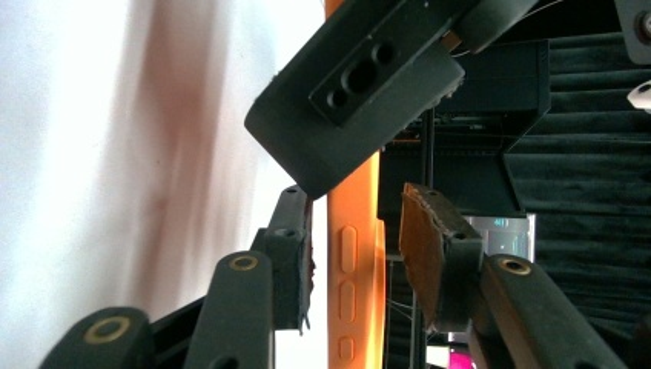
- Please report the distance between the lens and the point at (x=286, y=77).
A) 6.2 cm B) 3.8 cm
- A)
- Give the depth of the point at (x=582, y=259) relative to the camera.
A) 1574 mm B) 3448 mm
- A)
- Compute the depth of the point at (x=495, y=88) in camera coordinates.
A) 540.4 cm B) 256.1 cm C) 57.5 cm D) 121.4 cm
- D)
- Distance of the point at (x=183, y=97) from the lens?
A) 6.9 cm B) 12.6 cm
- B)
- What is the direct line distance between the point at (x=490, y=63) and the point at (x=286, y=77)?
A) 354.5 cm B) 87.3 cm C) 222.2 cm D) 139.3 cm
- D)
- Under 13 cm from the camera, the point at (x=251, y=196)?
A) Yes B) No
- B)
